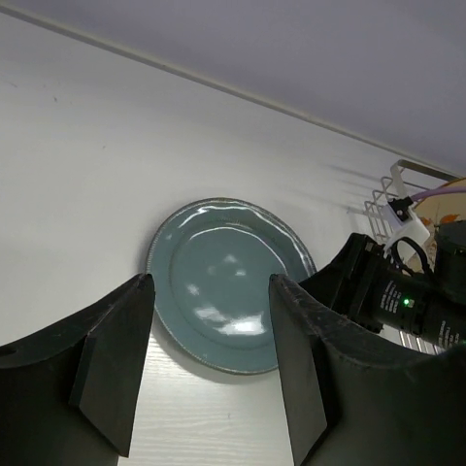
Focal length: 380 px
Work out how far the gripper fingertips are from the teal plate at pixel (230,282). Distance is 303 mm.
